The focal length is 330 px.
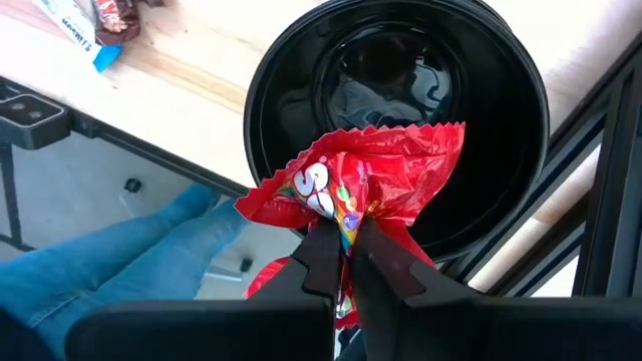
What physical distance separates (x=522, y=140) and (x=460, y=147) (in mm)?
74

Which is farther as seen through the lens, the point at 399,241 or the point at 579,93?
the point at 579,93

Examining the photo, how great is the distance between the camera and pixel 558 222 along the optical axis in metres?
0.282

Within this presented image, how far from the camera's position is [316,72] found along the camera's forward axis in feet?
0.789

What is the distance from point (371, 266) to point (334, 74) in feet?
0.667

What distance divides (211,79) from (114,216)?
1703 millimetres

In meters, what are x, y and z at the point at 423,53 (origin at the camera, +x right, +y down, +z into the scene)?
(0.075, -0.090, 0.234)

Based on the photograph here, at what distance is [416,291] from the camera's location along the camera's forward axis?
0.061 m

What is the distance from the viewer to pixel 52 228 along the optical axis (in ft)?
6.003

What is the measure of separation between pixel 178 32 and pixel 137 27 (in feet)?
0.102

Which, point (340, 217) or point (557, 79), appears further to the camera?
point (557, 79)

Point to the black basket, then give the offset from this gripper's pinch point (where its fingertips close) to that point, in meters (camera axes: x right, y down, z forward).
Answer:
[271, 81], offset (-0.035, -0.067, 0.054)

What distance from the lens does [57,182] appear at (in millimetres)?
1635

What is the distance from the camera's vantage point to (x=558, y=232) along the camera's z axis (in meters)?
0.281

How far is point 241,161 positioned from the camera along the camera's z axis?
12.73 inches

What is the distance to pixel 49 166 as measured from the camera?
159.6 cm

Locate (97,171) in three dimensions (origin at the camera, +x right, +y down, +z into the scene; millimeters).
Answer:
(-1065, -32, 1555)

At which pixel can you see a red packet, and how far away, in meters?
(353,188), 0.095 meters
